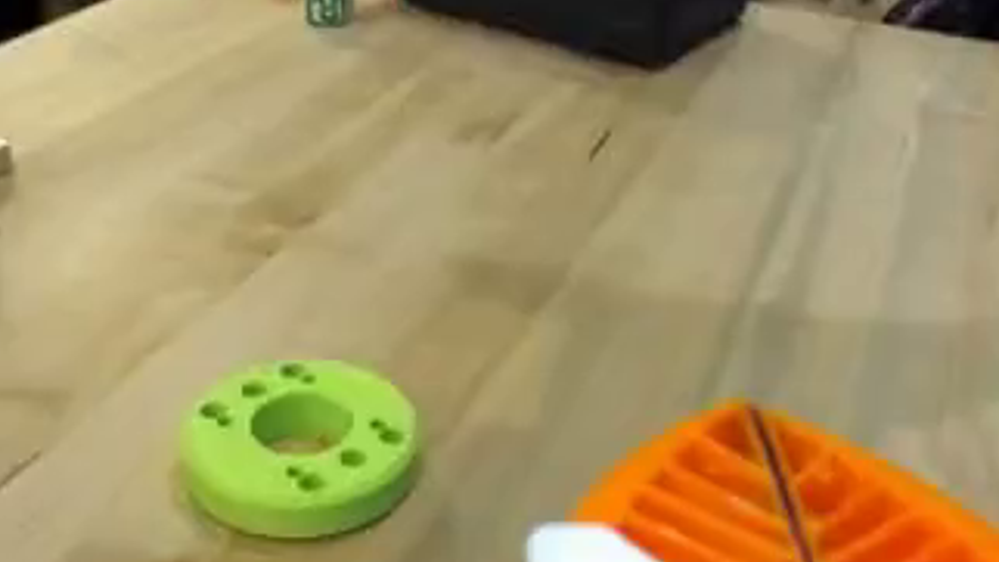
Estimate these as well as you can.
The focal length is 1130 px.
(1) Not the length, the width: how wide is the lime-green disc at (299, 439), in metres? Roughly is fine.
Solution: 0.08 m
